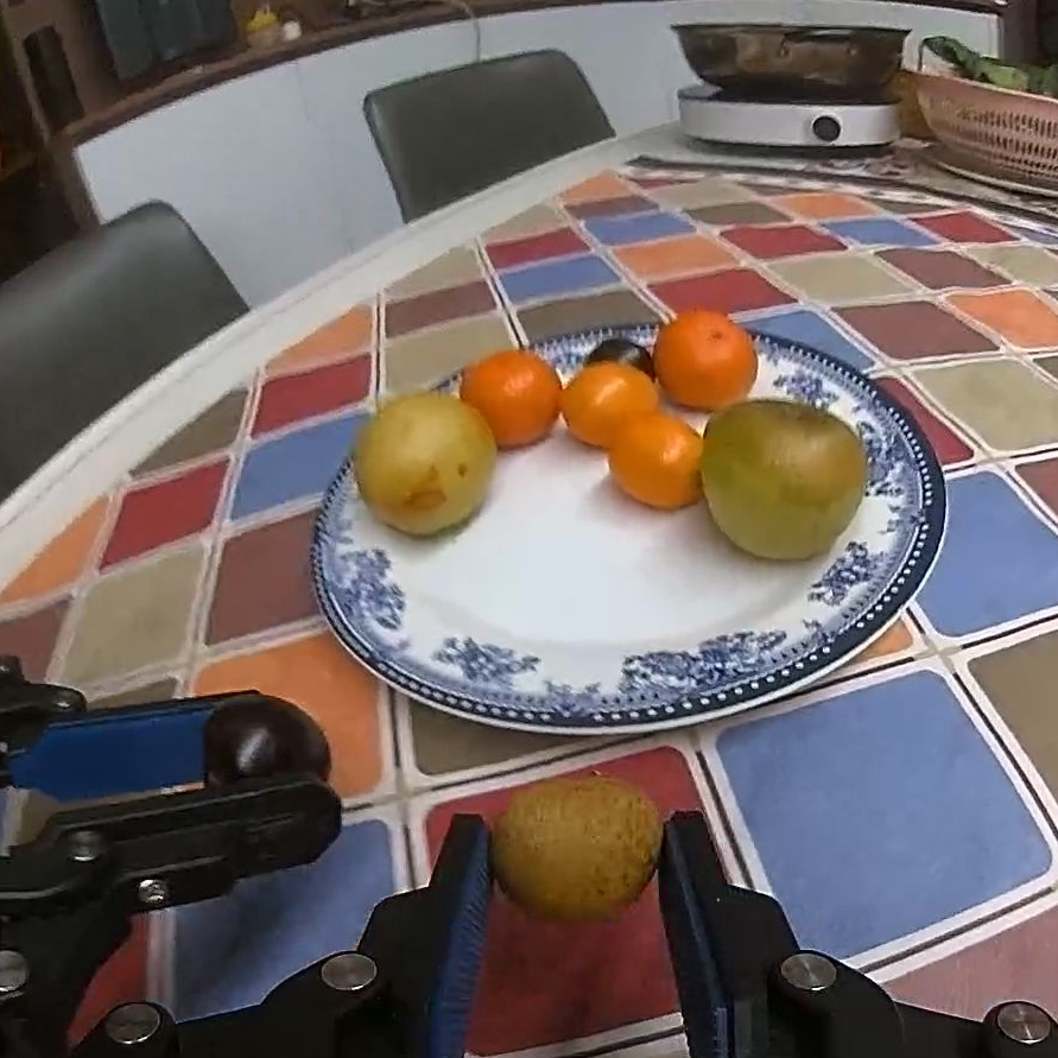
**Question:** Is the small brown-green kiwi at x=580, y=848 over 5 cm wide?
**Answer:** nope

**Question:** Consider the small brown-green kiwi at x=580, y=848. Is the plum at x=263, y=743 to its right or its left in the image?
**Answer:** left

